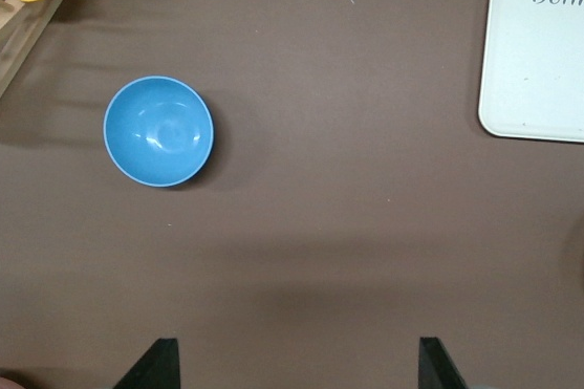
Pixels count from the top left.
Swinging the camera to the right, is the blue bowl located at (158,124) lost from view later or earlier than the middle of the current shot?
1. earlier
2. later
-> 1
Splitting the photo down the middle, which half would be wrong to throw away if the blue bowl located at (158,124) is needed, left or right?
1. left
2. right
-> 1
